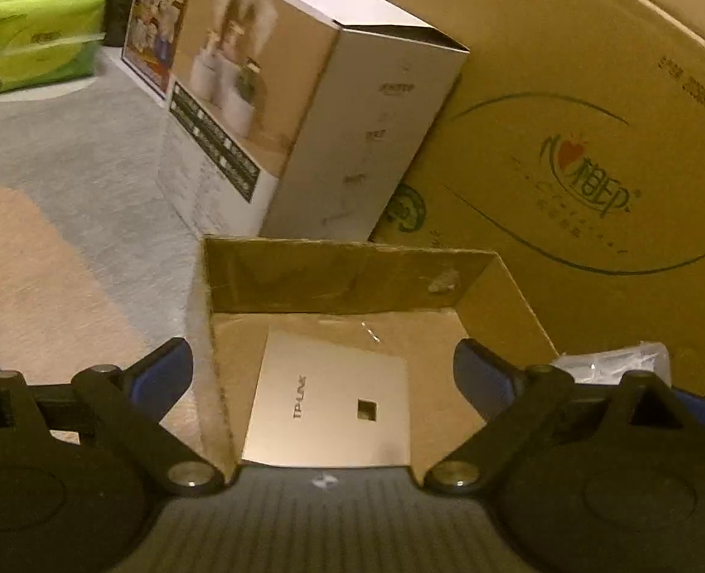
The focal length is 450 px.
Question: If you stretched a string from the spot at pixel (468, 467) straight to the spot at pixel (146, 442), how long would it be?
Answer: About 5.2 cm.

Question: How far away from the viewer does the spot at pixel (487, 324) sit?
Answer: About 32.6 cm.

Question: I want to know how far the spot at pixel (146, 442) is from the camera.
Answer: About 6.7 cm.

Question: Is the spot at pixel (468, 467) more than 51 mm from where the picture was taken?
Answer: Yes.

